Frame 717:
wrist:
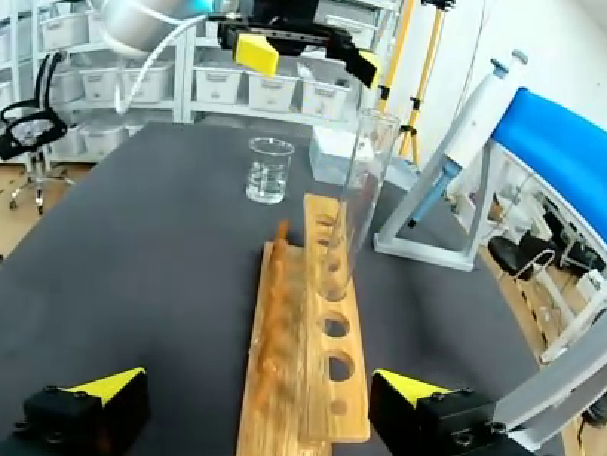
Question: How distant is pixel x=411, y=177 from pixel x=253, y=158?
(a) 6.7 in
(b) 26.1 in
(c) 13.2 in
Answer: c

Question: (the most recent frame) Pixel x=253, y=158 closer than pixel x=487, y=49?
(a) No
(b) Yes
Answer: b

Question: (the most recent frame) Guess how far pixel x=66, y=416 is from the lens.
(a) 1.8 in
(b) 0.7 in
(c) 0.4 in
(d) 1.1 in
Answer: a

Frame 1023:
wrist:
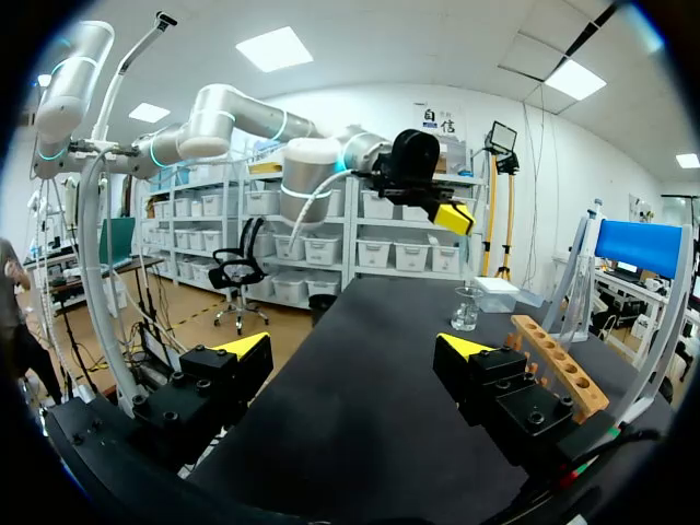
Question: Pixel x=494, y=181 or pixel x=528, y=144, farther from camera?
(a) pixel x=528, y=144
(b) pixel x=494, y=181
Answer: a

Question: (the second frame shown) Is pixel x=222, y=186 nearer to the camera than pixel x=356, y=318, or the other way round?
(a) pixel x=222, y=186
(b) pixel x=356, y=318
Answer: b

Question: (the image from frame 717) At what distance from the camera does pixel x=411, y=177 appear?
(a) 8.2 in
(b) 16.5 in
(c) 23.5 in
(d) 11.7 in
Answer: c

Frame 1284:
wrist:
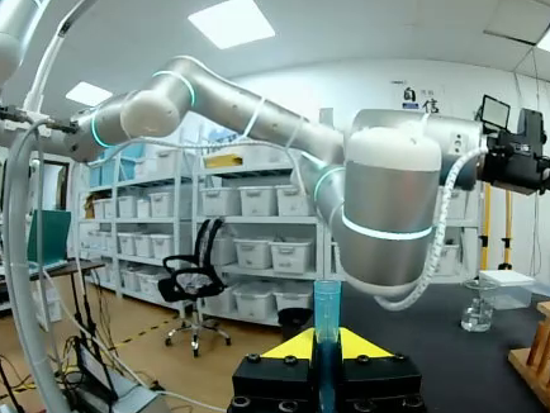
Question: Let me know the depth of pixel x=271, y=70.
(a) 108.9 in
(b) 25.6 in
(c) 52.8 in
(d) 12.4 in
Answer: a

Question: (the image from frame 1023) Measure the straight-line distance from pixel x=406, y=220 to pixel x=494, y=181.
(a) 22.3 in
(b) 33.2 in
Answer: b

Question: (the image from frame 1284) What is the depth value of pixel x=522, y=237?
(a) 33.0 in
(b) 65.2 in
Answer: b

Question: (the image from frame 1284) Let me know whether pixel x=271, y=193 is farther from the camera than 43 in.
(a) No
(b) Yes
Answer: b

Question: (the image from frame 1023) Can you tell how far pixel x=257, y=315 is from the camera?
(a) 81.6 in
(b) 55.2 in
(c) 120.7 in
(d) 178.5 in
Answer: a

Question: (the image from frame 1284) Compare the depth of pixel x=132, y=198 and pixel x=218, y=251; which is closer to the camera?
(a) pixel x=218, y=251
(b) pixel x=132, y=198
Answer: a

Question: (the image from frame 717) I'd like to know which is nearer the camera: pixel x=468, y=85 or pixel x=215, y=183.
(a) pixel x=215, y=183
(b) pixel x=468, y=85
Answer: a

